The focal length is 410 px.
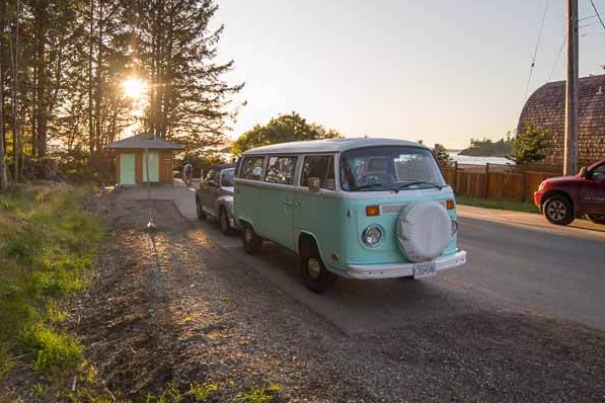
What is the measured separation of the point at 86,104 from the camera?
31.9 metres

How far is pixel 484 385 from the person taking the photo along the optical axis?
12.6ft

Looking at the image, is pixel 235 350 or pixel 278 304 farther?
pixel 278 304

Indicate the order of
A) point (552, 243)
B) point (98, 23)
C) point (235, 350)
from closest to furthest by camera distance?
1. point (235, 350)
2. point (552, 243)
3. point (98, 23)

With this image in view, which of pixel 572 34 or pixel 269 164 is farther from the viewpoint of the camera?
pixel 572 34

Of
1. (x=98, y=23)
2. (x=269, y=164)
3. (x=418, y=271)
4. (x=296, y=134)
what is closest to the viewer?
(x=418, y=271)

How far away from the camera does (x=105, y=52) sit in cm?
3066

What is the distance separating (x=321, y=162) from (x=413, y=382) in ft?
10.2

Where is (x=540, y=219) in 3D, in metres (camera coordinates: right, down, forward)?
(7.22, 0.44, 14.26)

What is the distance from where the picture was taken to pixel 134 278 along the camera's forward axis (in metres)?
6.55

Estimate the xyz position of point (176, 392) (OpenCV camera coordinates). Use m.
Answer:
(-1.07, 1.56, 3.43)

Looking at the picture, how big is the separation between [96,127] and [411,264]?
33.8m

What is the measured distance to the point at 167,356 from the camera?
401 cm

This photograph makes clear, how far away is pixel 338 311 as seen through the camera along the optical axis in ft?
18.0

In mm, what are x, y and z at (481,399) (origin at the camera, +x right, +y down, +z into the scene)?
(1342, 1519, 3624)

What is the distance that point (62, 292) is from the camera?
5.89m

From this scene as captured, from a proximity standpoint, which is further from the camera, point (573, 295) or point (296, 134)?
point (296, 134)

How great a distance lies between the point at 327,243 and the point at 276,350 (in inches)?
72.1

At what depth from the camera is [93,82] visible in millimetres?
30568

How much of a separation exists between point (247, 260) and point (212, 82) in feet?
101

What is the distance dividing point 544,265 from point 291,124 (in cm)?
3182

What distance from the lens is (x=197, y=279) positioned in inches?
255

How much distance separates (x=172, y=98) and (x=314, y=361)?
33.6 meters
